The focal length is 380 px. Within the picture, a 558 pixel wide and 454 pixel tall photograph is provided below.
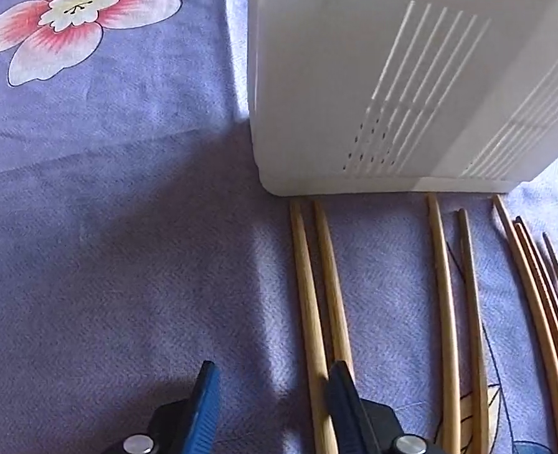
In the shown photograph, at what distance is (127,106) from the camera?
174 mm

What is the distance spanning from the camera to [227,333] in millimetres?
130

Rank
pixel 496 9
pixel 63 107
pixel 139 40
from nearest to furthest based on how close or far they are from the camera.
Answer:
pixel 496 9 → pixel 63 107 → pixel 139 40

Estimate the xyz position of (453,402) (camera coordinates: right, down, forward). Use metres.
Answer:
(0.066, 0.063, 0.122)

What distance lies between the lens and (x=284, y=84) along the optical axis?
98mm

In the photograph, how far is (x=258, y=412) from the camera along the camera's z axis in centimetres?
11.9

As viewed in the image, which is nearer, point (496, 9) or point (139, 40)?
point (496, 9)

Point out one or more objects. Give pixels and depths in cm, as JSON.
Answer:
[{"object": "worktop", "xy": [76, 244], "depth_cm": 14.0}, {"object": "white utensil holder", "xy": [451, 27], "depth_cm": 7.8}]

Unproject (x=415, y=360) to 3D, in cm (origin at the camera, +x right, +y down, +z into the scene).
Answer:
(5.2, 4.9, 13.2)

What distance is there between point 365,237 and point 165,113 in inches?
4.26

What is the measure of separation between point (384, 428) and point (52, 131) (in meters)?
0.190

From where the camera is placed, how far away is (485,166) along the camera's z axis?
0.142 metres

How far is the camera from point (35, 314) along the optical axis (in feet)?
0.413

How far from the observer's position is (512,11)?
0.071m

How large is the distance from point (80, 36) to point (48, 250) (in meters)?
0.152

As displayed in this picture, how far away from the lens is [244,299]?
0.448 ft

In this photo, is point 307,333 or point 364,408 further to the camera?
point 307,333

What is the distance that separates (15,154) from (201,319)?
0.131 metres
